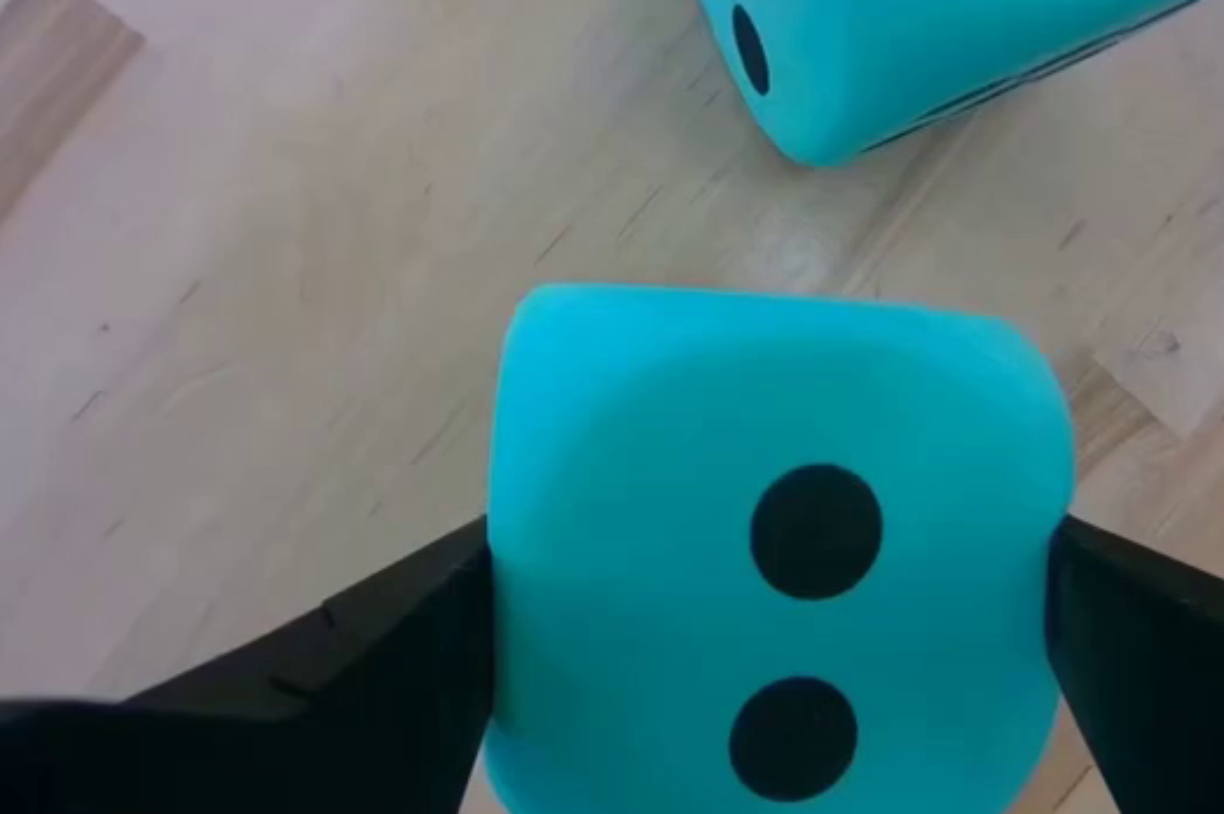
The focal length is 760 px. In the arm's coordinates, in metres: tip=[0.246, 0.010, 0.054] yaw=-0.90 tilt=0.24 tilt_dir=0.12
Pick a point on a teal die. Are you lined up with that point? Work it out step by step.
Teal die: at (773, 567)
Going straight down, the gripper lands at: (778, 538)
Error right in the picture ≈ -0.005 m
Error up in the picture ≈ 0.002 m
Picture right, in the arm's axes = (cos(yaw), sin(yaw)) = (cos(-0.90), sin(-0.90)) = (0.622, -0.783)
Picture up, in the arm's axes = (-sin(yaw), cos(yaw)) = (0.783, 0.622)
Move = error right × picture right + error up × picture up = -0.005 × (0.622, -0.783) + 0.002 × (0.783, 0.622) = (-0.002, 0.005) m
Goal = tip + move = (0.246, 0.010) + (-0.002, 0.005) = (0.244, 0.015) m
Length of the move = √((-0.002)² + 0.005²) = 0.005 m
Lined up (within 0.02 m)? 0.005 < 0.02, so yes
